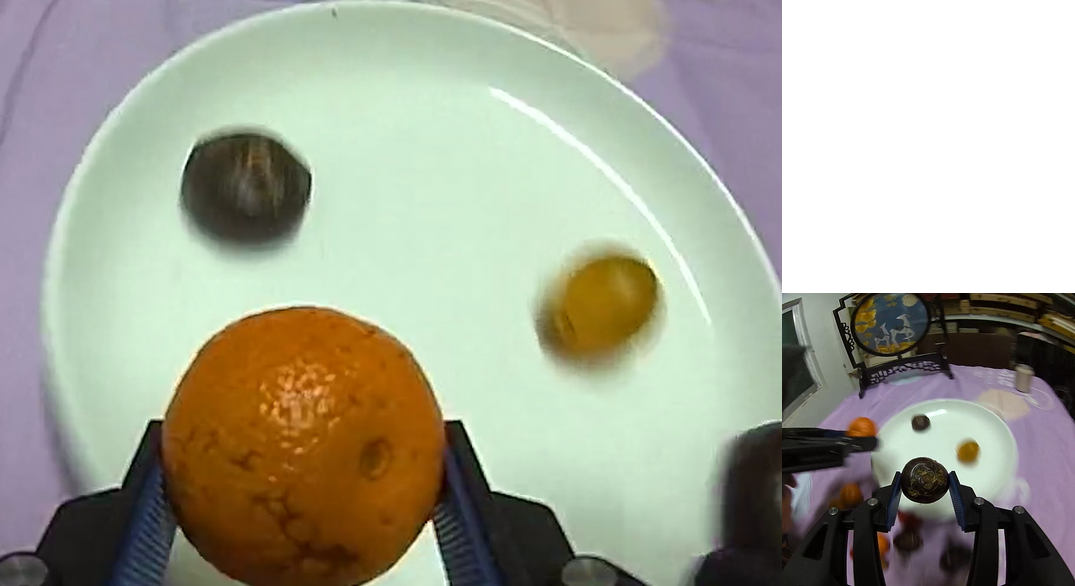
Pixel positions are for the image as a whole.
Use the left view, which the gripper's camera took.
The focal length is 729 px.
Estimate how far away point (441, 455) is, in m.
0.108
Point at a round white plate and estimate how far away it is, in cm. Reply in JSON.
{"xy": [694, 165], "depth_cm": 26.4}
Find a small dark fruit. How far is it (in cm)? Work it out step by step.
Position in the image: (246, 192)
Endpoints: (181, 187), (311, 187)
Span in the image = 311 - 181 = 130 px
Actual span ≈ 4.1 cm
Distance from the camera = focal length · actual span / span in the image = 729 · 4.1 / 130 = 23.0 cm
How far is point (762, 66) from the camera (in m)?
0.365
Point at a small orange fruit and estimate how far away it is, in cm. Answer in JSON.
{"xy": [601, 310], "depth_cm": 21.8}
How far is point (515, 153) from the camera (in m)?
0.279
